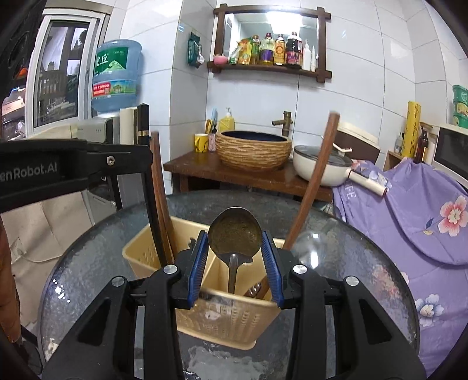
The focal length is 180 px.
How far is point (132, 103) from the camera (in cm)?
74.9
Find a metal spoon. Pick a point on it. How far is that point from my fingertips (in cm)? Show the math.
Where the fingertips would meet: at (235, 238), depth ≈ 12.9 cm
Metal spoon: at (235, 235), depth ≈ 11.7 cm
Forward = object depth − fingertip depth = 11.7 − 12.9 = -1.2 cm
Right of the fingertips ≈ 0.0 cm
Down from the fingertips ≈ -0.5 cm
Total distance = √(forward² + right² + down²) = √((-1.2)² + 0.0² + (-0.5)²) = 1.3 cm
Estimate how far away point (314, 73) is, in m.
0.791
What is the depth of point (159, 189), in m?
0.169
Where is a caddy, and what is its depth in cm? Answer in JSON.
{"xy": [222, 319], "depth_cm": 12.9}
